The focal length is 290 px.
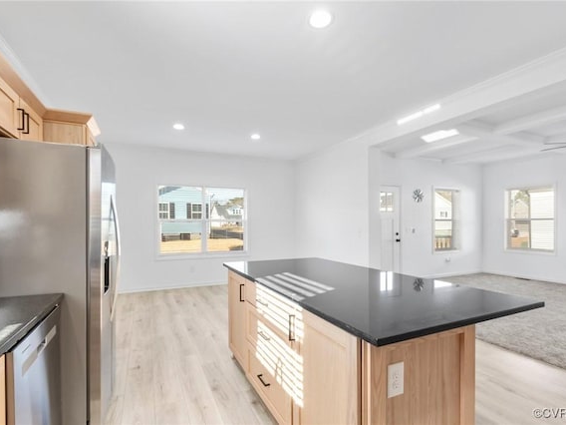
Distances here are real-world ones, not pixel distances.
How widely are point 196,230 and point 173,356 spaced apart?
11.4 feet

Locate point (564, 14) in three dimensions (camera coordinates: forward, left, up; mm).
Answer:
(2057, -1915, 1347)

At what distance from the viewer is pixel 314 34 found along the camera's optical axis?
7.26 feet

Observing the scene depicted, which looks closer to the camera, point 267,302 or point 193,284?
point 267,302

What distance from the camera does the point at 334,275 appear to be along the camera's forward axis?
7.20 ft

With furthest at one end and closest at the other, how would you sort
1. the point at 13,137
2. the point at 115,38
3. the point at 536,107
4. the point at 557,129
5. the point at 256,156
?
the point at 256,156, the point at 557,129, the point at 536,107, the point at 115,38, the point at 13,137

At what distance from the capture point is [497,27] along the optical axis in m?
2.18

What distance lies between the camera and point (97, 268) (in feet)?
5.72

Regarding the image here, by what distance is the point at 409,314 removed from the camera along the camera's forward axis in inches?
51.9

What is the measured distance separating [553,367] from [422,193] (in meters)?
4.40

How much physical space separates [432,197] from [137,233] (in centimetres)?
634

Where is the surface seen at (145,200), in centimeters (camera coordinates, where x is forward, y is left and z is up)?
(555, 262, 24)

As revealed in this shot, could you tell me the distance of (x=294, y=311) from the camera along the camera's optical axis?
5.37ft

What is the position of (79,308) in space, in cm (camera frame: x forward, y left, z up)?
(165, 117, -55)

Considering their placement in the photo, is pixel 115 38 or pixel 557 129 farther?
pixel 557 129

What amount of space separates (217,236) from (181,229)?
0.76 meters

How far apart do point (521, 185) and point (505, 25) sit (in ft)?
19.6

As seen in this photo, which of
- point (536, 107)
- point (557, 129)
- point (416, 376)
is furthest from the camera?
point (557, 129)

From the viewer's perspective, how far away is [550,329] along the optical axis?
11.5 feet

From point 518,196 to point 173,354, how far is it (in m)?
7.88

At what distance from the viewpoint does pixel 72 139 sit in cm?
247

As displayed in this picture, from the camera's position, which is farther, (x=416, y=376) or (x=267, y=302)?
(x=267, y=302)

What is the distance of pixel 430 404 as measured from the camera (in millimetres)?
1343
